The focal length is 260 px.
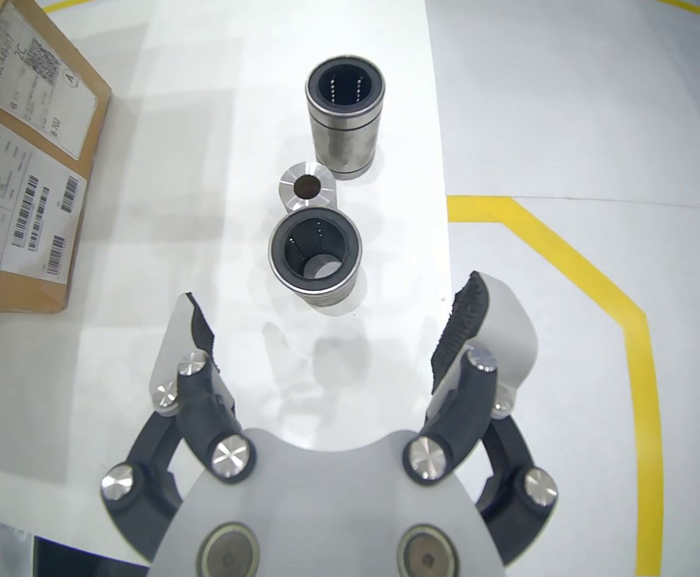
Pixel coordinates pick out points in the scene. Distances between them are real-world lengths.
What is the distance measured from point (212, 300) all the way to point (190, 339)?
132mm

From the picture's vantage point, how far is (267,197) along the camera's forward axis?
8.85 inches

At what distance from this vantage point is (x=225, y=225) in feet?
0.73

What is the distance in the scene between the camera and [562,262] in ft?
2.60

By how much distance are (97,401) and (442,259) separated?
0.982 feet

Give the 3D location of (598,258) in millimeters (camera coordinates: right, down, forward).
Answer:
(854, -67, 790)

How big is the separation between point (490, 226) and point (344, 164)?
803 millimetres

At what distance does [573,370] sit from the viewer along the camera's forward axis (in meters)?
0.72

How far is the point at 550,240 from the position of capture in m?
0.81

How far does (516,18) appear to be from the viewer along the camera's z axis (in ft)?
3.46

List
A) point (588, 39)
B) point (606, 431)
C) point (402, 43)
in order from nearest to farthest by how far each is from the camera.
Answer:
point (402, 43), point (606, 431), point (588, 39)

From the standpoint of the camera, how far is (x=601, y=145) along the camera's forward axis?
2.898 feet

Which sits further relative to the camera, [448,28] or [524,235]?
[448,28]

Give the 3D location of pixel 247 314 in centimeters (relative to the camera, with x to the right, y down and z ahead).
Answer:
(-7.3, 2.8, 20.6)

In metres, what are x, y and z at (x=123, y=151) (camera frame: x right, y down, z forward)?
(-0.209, -0.124, 0.241)

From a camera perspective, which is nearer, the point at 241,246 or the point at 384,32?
the point at 241,246

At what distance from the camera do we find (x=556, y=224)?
82.4 centimetres

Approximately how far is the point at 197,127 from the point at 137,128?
0.06 m

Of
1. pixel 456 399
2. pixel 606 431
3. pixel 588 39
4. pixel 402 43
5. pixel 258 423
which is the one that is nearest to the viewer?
pixel 456 399

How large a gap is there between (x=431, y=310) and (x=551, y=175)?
1028 mm

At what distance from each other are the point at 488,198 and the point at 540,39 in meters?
0.91

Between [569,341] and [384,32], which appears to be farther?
[569,341]

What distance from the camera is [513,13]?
1.06m
